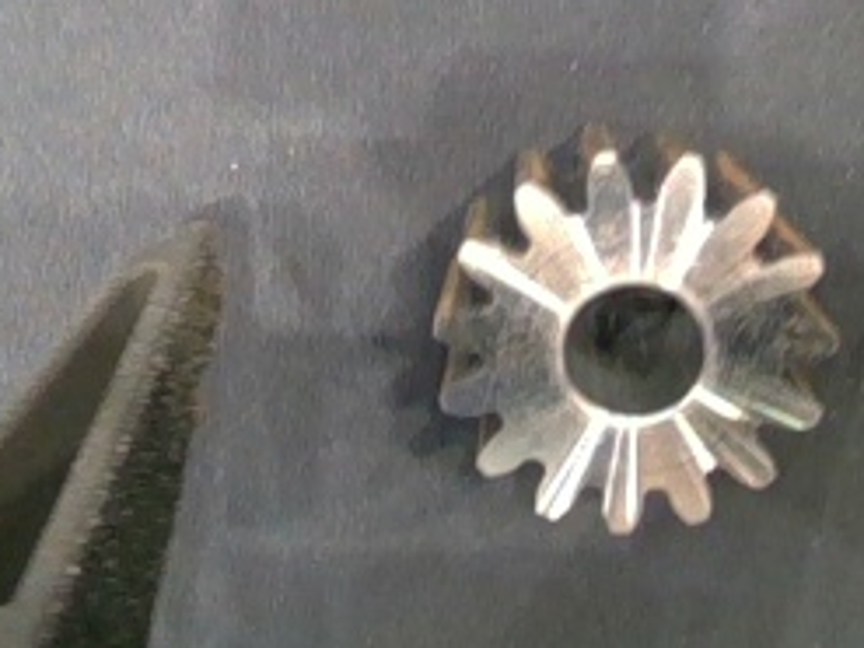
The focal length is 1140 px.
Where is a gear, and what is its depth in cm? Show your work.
Location: (634, 331)
Edges: (440, 294), (803, 371)
Size in pixels = √((803 - 440)² + (371 - 294)²) = 371 px
Physical size ≈ 4.1 cm
Depth = focal length · physical size / size in pixels = 1140 · 4.1 / 371 = 12.6 cm
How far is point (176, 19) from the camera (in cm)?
13.5
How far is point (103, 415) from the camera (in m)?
0.09
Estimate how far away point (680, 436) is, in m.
0.12
